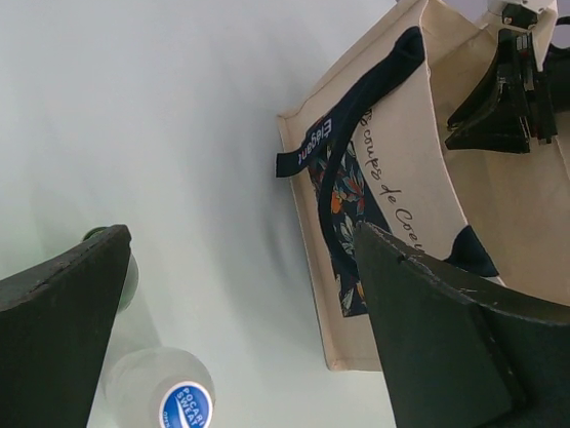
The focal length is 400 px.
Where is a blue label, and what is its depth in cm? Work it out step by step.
Pixel: (186, 407)
Endpoints: (161, 404), (211, 404)
Span in the image = 211 − 161 = 50 px
Actual span ≈ 2.7 cm
Distance = focal length × actual span / span in the image = 400 × 2.7 / 50 = 21.6 cm
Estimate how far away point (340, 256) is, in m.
0.359
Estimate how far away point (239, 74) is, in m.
0.581
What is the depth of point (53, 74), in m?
0.479
